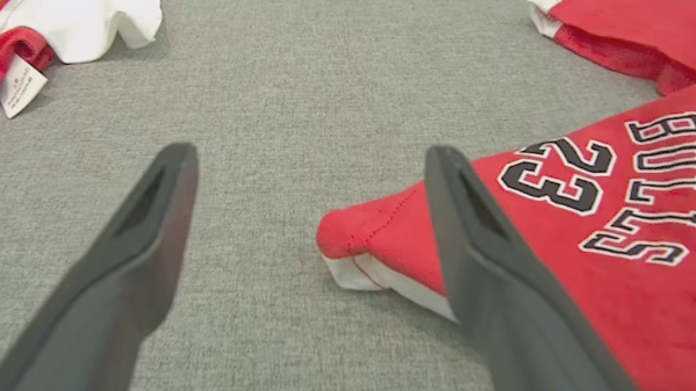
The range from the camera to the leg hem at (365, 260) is 19cm.
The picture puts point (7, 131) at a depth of 25cm.
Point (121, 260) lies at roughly 8cm from the camera.
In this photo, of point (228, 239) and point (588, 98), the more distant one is point (588, 98).
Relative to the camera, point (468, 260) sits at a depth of 9cm.
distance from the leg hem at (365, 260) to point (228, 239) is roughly 5cm
